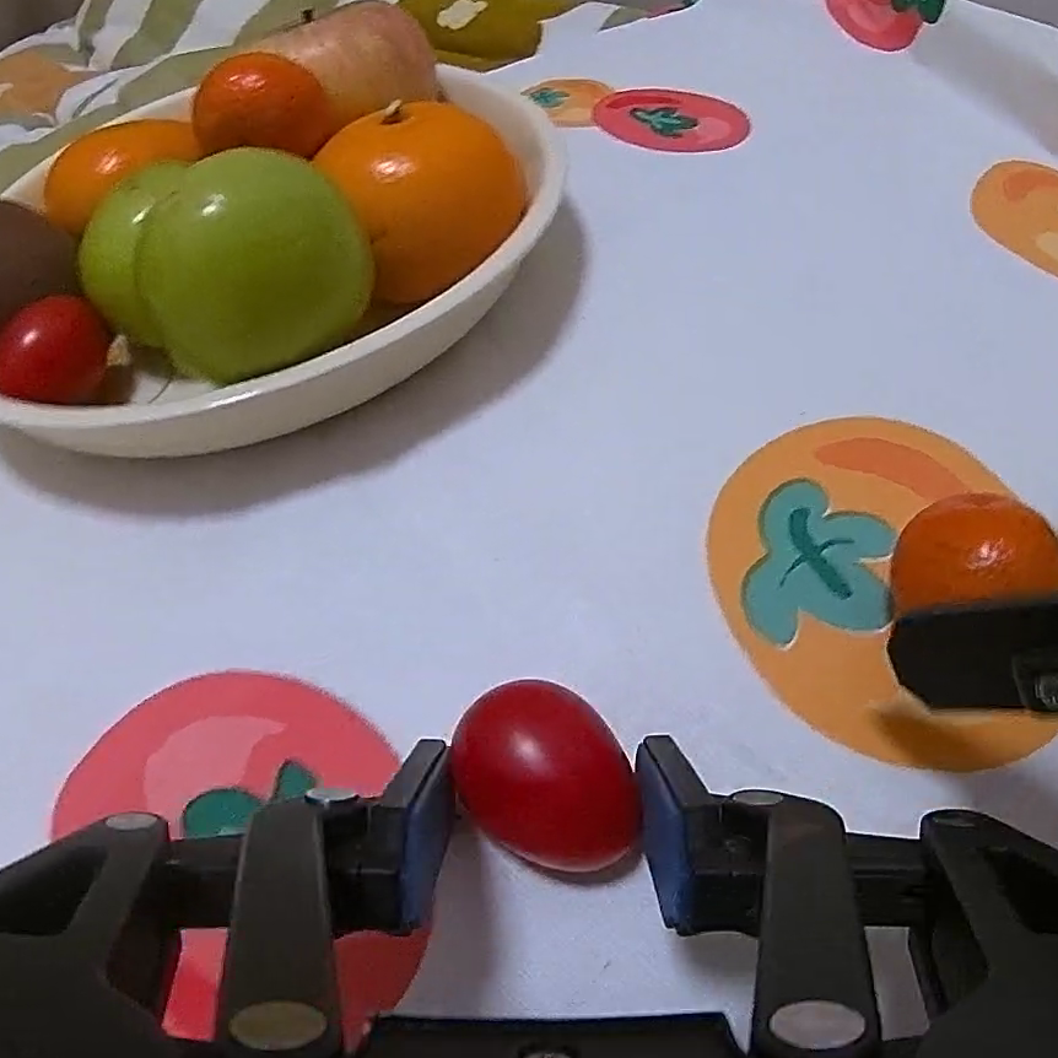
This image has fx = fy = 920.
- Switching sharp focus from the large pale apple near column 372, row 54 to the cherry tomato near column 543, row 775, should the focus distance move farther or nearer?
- Nearer.
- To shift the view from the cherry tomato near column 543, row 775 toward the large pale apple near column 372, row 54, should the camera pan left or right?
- Left.
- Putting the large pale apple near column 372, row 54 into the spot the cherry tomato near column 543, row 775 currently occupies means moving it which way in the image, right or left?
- Right.
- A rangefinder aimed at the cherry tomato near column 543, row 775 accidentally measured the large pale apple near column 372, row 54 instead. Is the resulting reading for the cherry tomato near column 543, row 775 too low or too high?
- Too high.
